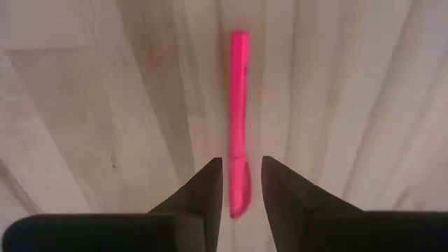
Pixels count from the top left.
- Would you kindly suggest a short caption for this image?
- Gripper reaching for a pink pen-like object
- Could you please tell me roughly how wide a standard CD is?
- A standard CD is about 12 centimetres in diameter.
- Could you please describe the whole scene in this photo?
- A slim, bright pink object, which looks like a pen or marker, lies on a pale wooden surface with visible grain. Two dark gripper fingers reach in from the bottom edge, on either side of the object's lower end. The picture is somewhat blurry, and nothing else is clearly visible on the surface.
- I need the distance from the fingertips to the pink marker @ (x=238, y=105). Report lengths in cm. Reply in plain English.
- The pink marker @ (x=238, y=105) is 4.0 cm away.
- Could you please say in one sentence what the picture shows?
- The picture shows a dark two-fingered gripper positioned around the lower end of a bright pink, pen-like object on a light wooden surface.
